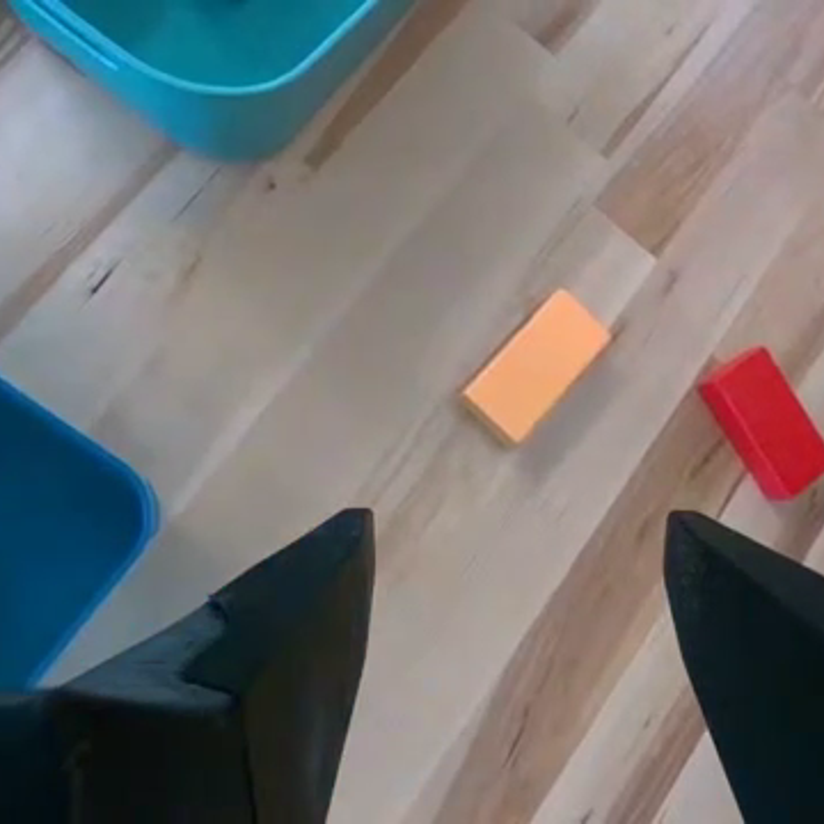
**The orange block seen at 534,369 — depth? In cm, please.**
29.0 cm

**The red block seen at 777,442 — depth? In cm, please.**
31.0 cm

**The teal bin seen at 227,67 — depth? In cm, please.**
28.7 cm

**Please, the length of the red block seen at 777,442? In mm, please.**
62 mm

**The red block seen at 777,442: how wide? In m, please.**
0.032 m

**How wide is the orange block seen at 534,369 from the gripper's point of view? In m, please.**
0.030 m

